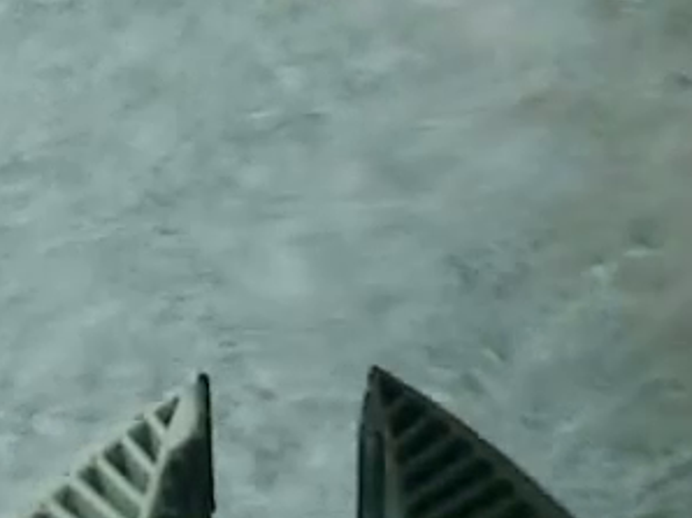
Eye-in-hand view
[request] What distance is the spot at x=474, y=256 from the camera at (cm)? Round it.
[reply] approx. 24 cm
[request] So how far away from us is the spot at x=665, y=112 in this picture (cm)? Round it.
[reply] approx. 25 cm
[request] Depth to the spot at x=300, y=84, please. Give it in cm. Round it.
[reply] approx. 24 cm
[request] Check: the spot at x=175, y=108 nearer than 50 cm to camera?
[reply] yes
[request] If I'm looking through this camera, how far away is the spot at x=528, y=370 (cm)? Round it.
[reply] approx. 23 cm
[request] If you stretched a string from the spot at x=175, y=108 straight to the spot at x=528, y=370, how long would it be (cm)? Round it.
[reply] approx. 10 cm
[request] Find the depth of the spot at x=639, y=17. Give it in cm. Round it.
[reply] approx. 25 cm
